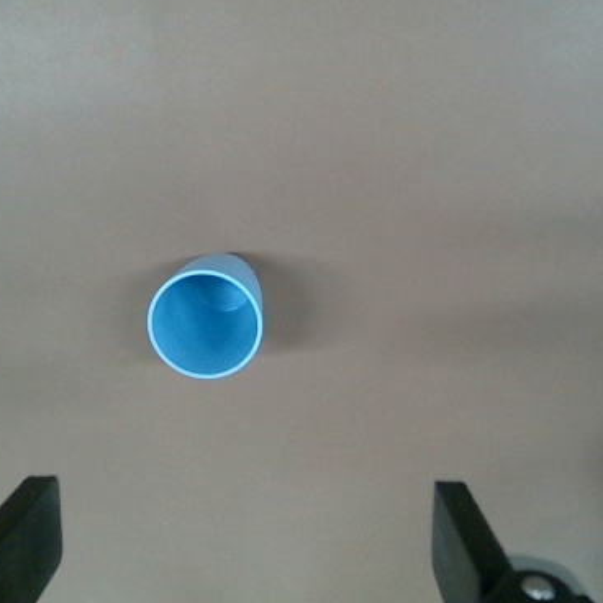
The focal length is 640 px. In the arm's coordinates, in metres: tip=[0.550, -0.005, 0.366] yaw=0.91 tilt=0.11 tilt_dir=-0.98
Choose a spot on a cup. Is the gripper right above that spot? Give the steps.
Cup: pixel (204, 315)
Where the gripper would land: (291, 240)
Error right in the picture ~ -0.070 m
Error up in the picture ~ -0.056 m
Picture right, in the arm's axes = (cos(yaw), sin(yaw)) = (cos(0.91), sin(0.91)) = (0.614, 0.790)
Picture up, in the arm's axes = (-sin(yaw), cos(yaw)) = (-0.790, 0.614)
Move = error right * picture right + error up * picture up = -0.070 * (0.614, 0.790) + (-0.056) * (-0.790, 0.614) = (0.001, -0.090) m
New position = tip + move = (0.550, -0.005) + (0.001, -0.090) = (0.551, -0.095) m
Distance to move = sqrt(0.001**2 + (-0.090)**2) = 0.090 m
Lined up (within 0.02 m)? 0.090 >= 0.02, so no
